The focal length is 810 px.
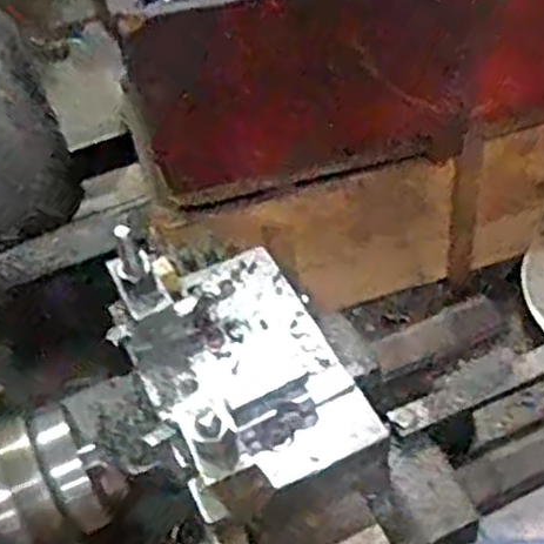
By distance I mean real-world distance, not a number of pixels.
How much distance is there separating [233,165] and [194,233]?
6.2 cm

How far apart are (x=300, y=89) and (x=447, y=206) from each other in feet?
0.59

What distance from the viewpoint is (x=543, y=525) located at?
1.806 ft

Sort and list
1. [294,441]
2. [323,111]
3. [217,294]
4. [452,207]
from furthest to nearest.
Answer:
[452,207] > [323,111] > [217,294] > [294,441]

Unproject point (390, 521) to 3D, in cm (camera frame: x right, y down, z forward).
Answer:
(7.0, 14.8, 46.7)

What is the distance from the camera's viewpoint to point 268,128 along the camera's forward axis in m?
0.64

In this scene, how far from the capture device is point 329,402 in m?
0.47

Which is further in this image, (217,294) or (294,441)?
(217,294)

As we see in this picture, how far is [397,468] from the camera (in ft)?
1.60

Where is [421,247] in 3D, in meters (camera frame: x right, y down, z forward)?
(0.137, -0.022, 0.738)

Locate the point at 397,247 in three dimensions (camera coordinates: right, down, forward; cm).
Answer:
(11.5, -2.2, 73.5)

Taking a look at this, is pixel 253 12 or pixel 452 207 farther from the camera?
pixel 452 207

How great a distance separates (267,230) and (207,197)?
56 millimetres

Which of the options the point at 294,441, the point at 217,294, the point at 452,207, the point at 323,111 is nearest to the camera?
the point at 294,441

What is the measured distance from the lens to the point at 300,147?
649 millimetres

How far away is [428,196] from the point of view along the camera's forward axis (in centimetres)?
70.3

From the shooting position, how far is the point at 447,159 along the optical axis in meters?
0.68

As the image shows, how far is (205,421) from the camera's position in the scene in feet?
1.31

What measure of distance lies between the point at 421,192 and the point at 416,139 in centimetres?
5.6

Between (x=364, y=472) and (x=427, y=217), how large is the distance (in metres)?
0.30

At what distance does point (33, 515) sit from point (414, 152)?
0.42 metres

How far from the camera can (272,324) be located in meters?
0.52

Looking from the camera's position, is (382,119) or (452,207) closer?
(382,119)
